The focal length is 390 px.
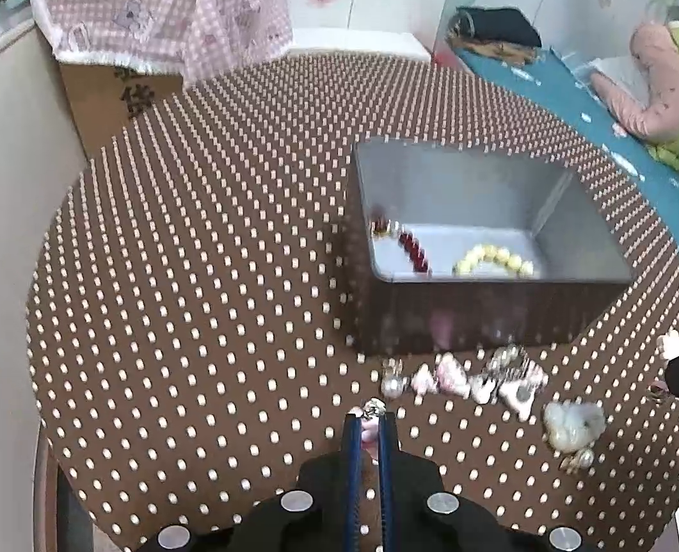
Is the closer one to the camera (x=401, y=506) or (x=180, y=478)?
(x=401, y=506)

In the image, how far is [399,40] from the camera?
139.8cm

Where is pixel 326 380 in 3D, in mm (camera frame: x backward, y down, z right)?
(-199, 53, -7)

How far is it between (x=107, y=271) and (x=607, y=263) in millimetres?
308

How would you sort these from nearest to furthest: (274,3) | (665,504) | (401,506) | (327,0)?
(401,506), (665,504), (274,3), (327,0)

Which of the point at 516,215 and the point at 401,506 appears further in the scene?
the point at 516,215

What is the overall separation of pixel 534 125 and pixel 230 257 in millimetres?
364

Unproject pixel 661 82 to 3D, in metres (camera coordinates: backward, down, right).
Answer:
(-0.955, -0.764, 1.127)

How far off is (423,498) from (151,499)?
146 millimetres

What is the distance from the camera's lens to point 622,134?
3.637ft

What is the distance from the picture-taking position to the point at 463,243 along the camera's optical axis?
26.0cm

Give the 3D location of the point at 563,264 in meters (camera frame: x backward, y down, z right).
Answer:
(-0.235, -0.011, 0.149)

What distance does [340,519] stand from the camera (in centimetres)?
6.9

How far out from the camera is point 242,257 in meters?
0.242

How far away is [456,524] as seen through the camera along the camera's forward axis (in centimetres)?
6.2

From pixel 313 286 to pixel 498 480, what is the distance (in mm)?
149

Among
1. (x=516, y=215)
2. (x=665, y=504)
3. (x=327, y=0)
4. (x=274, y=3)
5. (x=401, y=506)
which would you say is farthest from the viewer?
(x=327, y=0)

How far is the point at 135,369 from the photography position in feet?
0.629

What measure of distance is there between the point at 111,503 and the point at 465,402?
0.631ft

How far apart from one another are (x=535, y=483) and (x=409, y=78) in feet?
1.408

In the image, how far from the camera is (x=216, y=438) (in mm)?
174

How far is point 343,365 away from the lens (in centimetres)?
20.4

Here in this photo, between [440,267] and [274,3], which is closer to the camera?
[440,267]
